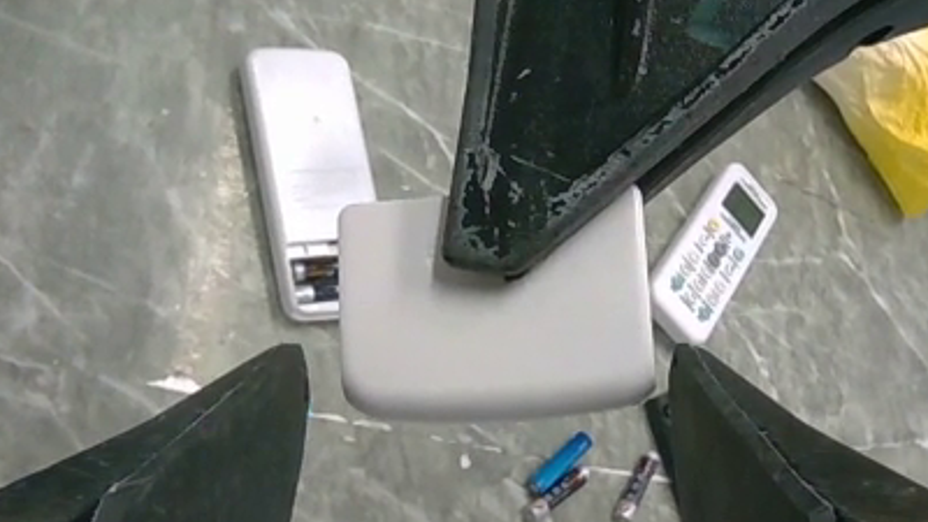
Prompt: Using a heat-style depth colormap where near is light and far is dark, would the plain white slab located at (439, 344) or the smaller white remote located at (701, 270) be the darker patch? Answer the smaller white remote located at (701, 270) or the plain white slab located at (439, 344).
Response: The smaller white remote.

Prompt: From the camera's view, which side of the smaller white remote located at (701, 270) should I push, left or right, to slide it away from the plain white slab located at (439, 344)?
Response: Left.

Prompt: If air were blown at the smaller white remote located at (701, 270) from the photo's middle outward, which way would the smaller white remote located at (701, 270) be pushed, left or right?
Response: Right.

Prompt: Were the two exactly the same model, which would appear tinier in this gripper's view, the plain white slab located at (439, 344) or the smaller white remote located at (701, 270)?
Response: The smaller white remote.

